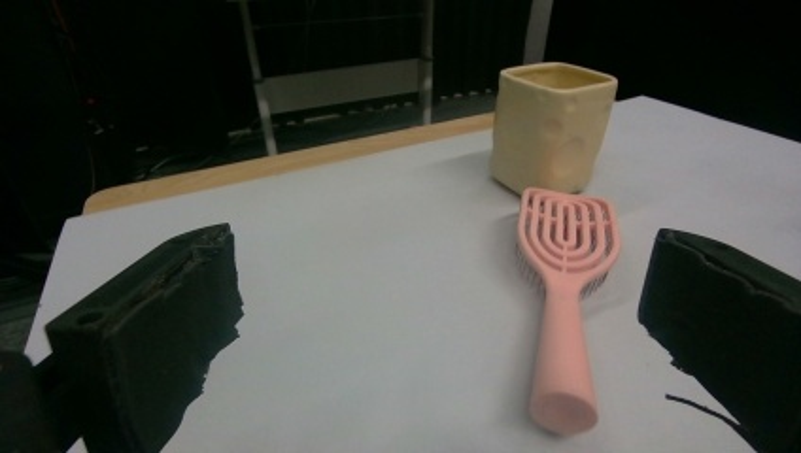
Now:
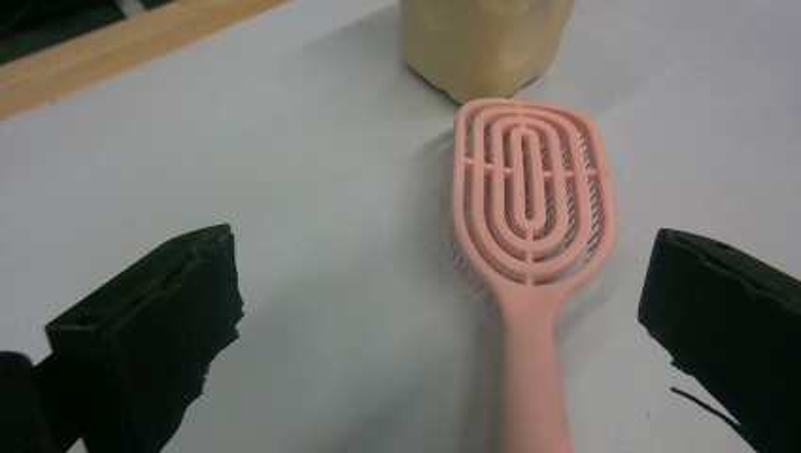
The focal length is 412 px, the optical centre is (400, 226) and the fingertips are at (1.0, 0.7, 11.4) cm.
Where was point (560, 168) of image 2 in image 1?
[586, 221]
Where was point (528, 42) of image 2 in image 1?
[570, 161]
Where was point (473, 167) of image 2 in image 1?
[532, 213]
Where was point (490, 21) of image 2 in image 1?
[546, 144]
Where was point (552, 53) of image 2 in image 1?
[589, 176]
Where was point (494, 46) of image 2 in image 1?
[547, 160]
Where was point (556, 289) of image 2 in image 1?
[581, 275]
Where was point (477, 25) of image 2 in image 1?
[538, 146]
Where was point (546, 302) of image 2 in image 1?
[574, 282]
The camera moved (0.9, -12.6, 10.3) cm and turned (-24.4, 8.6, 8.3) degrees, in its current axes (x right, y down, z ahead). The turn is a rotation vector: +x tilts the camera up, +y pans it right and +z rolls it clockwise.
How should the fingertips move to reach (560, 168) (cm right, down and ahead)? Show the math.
Same point in image 1: (586, 221)
Lens distortion: small
With the camera's turn undone = (586, 221) rotated by (24.4, -8.6, -8.3) degrees = (516, 14)
Parallax in y = 14 - 168 = -154 px
Pixels from centre = 14 - 226 = -212 px
Depth = (focal length · move down - pixels from centre · move ahead) / parallax = (412 · (-12.6) - (-212) · 10.3) / (-154) = (-5191.2 - (-2183.6)) / (-154) = -3007.6 / (-154) = 19.5 cm
Right of the camera = (x - centre x) · depth / focal length = (560 - 400) · 19.5 / 412 = 7.6 cm
Down from the camera = (y - centre y) · depth / focal length = (168 - 226) · 19.5 / 412 = -2.7 cm
Offset = (right, down, depth) - fingertips = (7.6, -2.7, 19.5) - (1.0, 0.7, 11.4) = (6.6, -3.4, 8.1) cm
Between the fingers? no
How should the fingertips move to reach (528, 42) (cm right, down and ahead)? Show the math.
Same point in image 1: (570, 161)
Lens distortion: small
With the camera's turn undone = (570, 161) rotated by (24.4, -8.6, -8.3) degrees = (499, -60)
Parallax in y = -60 - 42 = -102 px
Pixels from centre = -60 - 226 = -286 px
Depth = (focal length · move down - pixels from centre · move ahead) / parallax = (412 · (-12.6) - (-286) · 10.3) / (-102) = (-5191.2 - (-2945.8)) / (-102) = -2245.4 / (-102) = 22.0 cm
Right of the camera ≈ 6.9 cm
Down from the camera ≈ -10.0 cm
Offset = (right, down, depth) - fingertips = (6.9, -10.0, 22.0) - (1.0, 0.7, 11.4) = (5.9, -10.7, 10.6) cm
Between the fingers? no
